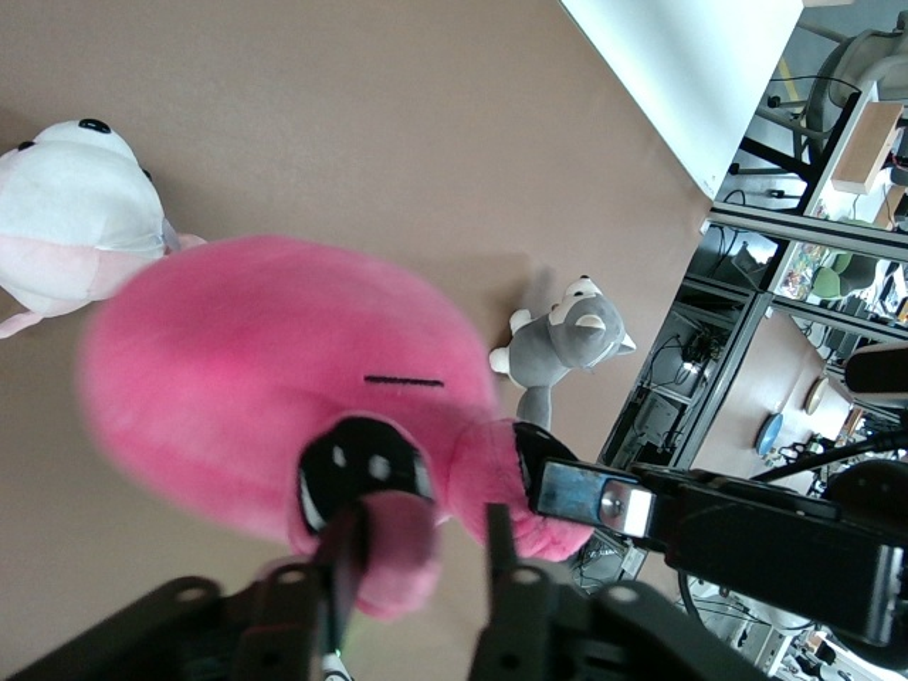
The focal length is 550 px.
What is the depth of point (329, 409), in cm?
23.6
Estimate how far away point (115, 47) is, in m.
0.423
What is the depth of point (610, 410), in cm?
120.9
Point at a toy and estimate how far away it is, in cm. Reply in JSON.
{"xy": [273, 379], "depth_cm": 23.2}
